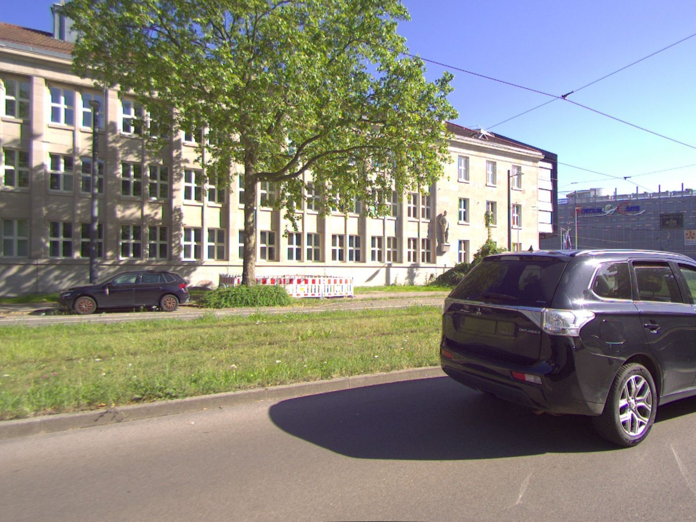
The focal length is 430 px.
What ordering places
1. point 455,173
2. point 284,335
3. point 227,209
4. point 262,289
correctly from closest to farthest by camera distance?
point 284,335
point 262,289
point 227,209
point 455,173

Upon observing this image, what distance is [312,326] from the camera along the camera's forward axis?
8978mm

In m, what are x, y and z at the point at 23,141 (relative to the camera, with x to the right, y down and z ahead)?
(-16.93, -6.01, 23.81)

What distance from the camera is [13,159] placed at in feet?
77.9

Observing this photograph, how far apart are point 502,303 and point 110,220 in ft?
86.9

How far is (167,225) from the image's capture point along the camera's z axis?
87.6 ft

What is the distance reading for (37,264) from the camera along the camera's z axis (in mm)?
23672

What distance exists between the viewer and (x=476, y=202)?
37301mm

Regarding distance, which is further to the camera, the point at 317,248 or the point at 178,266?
the point at 317,248

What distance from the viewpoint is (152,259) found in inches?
1022

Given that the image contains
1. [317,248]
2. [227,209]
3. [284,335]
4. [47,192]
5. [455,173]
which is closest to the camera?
[284,335]

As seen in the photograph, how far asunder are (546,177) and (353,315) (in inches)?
2899

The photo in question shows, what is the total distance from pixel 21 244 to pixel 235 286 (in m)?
13.9

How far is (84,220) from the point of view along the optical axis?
24.9 meters

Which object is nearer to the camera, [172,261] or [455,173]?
[172,261]

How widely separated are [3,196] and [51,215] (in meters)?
2.14

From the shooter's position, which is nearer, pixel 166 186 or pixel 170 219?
pixel 170 219

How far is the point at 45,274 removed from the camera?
23814 millimetres

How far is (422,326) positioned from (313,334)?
5.14 metres

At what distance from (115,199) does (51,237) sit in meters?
3.63

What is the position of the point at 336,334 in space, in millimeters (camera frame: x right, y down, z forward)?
(-216, 1352, 8255)

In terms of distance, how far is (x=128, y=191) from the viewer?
31.1 metres

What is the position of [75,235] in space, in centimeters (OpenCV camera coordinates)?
(-1487, -136, 2469)
